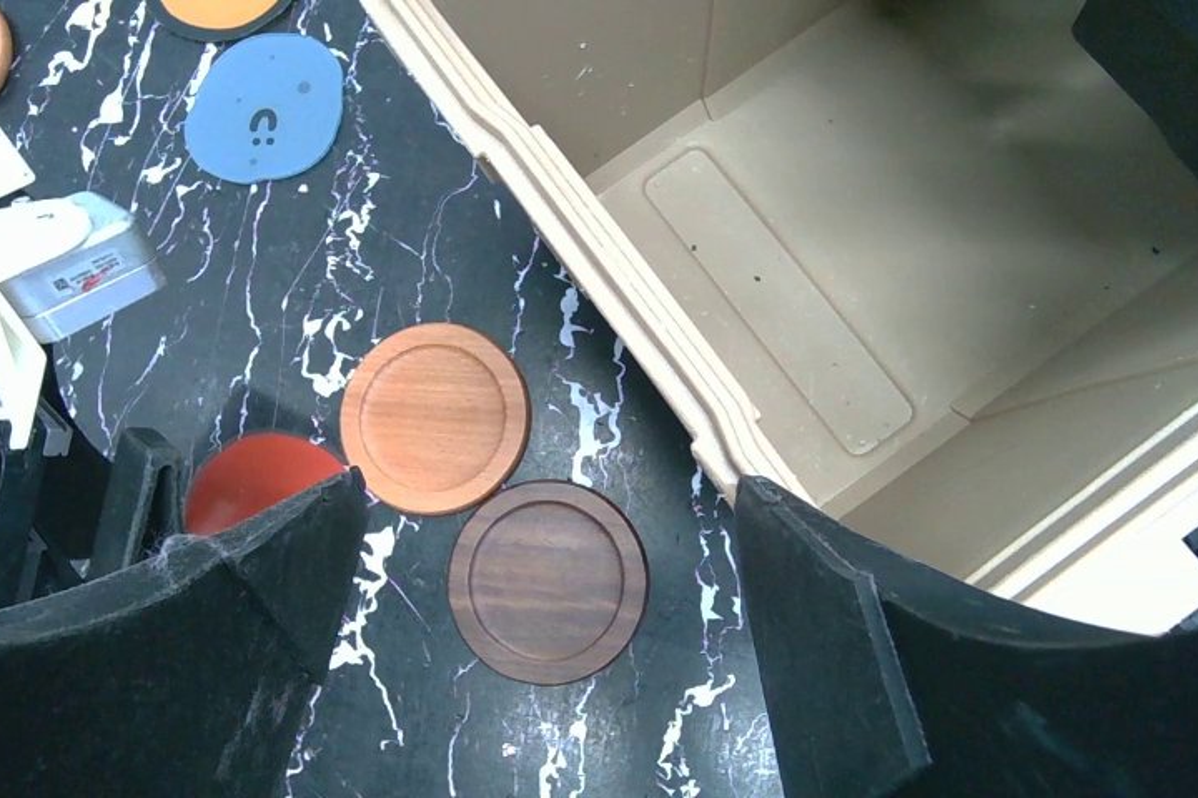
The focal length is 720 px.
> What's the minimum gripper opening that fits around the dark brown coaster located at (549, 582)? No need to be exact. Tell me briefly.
Looks like 89 mm.
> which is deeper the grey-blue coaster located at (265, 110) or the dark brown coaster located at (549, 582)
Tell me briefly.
Probably the grey-blue coaster.
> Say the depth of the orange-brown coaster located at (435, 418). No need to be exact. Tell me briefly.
The orange-brown coaster located at (435, 418) sits about 336 mm away.
